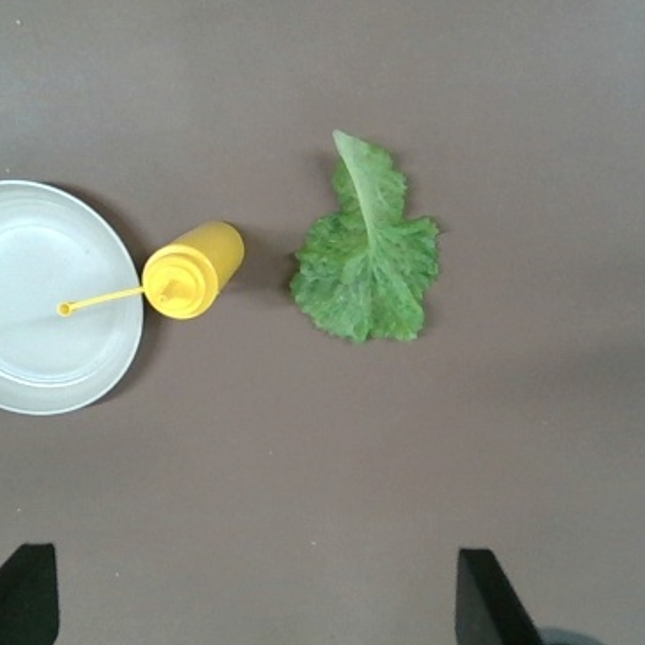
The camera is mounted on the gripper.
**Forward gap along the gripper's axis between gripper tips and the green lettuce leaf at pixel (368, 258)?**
38.2 centimetres.

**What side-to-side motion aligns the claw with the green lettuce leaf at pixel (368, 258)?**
Right: 6.1 centimetres.

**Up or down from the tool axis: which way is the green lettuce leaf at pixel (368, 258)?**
Up.

